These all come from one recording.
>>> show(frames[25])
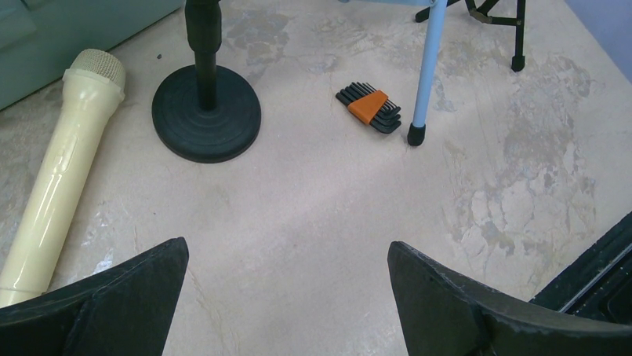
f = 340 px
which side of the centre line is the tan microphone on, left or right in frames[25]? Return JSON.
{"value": "left"}
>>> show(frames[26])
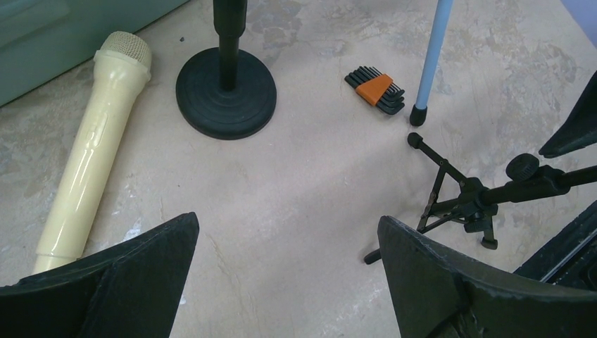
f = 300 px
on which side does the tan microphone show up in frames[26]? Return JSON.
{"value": "left"}
